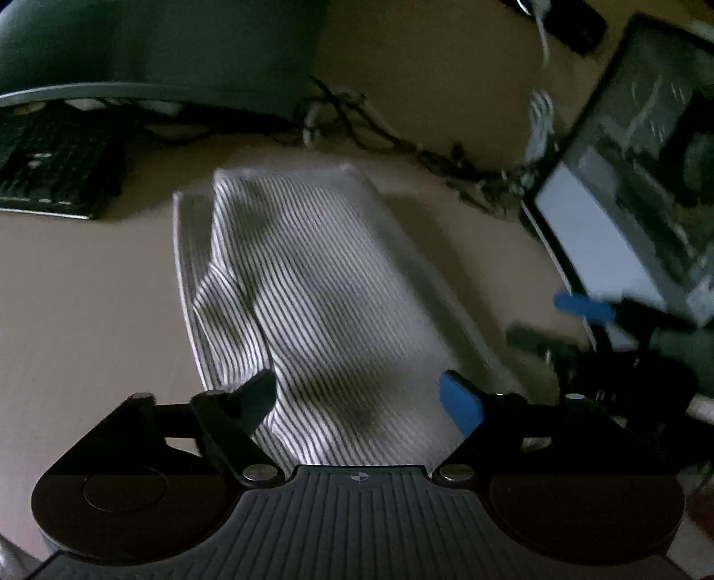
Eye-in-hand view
Give me the depth of point x=596, y=153. -> 37.2 cm.
How long would a straight line from the tan bench at x=89, y=290 to point x=163, y=142 be? -> 22.5 cm.
Please tell me whether the tan bench at x=89, y=290 or point x=163, y=142 is farther from the camera. -> Point x=163, y=142.
In terms of distance from the camera, does point x=507, y=554 exceed point x=525, y=71? -> No.
How far back from the lens is point x=379, y=472? -> 6.1 cm.
Camera-to-point x=193, y=387 range? -> 18.5 cm.
How far are point x=379, y=472 and point x=640, y=281 from each other? -> 36.4 cm.
